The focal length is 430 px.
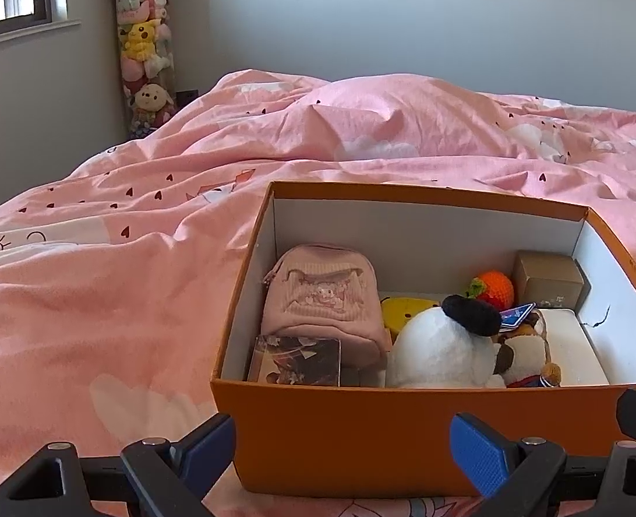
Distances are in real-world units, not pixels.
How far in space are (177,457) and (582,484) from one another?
97mm

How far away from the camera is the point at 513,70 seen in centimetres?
177.4

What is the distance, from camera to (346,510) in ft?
0.764

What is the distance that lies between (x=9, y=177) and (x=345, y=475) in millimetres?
1583

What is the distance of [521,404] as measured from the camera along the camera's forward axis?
17.1cm

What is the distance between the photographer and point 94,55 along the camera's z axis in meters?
1.616

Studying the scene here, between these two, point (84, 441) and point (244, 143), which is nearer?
point (84, 441)

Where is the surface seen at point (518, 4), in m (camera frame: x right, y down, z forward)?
(0.885, -1.211, 1.607)

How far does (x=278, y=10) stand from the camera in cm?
179.4

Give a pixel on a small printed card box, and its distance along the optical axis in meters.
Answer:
[295, 361], 0.267 meters

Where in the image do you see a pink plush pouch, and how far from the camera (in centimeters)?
[320,300], 31.6 centimeters

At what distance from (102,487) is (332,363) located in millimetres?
196

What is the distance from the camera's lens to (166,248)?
1.335 ft

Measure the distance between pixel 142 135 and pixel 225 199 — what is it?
5.662ft

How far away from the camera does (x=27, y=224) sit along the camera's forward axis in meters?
0.413

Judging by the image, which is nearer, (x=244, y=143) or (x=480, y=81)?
(x=244, y=143)

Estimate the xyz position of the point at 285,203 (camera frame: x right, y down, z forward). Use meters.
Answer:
(-0.027, -0.046, 0.361)

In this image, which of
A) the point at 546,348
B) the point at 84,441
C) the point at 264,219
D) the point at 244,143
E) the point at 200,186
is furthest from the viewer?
the point at 244,143

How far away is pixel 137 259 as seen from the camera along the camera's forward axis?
0.372 meters
